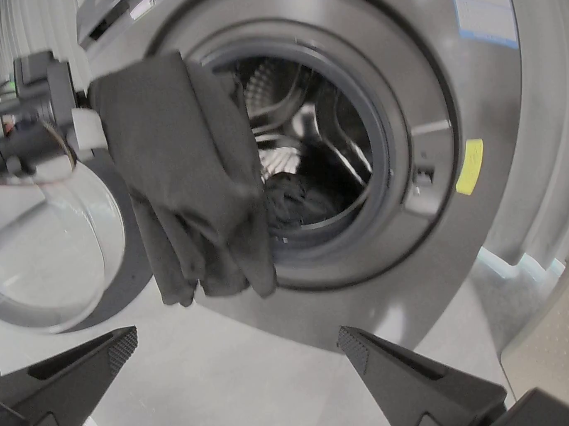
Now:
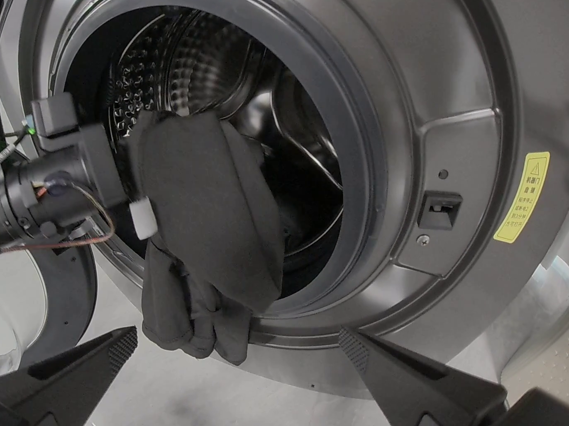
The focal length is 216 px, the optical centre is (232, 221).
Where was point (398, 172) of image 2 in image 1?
[400, 153]
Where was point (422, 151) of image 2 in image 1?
[412, 142]
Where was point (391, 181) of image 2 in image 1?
[396, 157]
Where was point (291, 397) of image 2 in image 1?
[316, 365]
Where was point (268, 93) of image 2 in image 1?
[311, 106]
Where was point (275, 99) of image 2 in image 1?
[317, 113]
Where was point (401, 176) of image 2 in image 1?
[401, 155]
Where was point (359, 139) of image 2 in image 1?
[381, 135]
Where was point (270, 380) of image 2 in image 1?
[297, 351]
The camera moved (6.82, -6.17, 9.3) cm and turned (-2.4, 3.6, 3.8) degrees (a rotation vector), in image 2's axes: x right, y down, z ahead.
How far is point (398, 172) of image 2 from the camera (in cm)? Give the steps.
Same point in image 1: (400, 153)
Lens distortion: too large to triangulate
Depth ≈ 9.0 cm
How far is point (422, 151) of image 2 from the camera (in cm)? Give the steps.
Same point in image 1: (412, 142)
Lens distortion: too large to triangulate
Depth ≈ 7.9 cm
